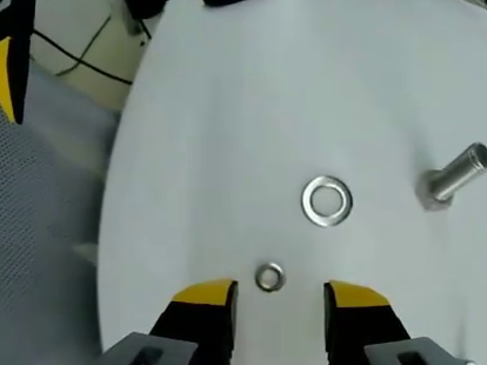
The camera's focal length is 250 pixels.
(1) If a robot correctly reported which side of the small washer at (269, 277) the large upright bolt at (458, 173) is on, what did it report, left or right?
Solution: Right.
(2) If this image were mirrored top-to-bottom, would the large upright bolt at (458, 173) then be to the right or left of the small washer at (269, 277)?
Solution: Right.
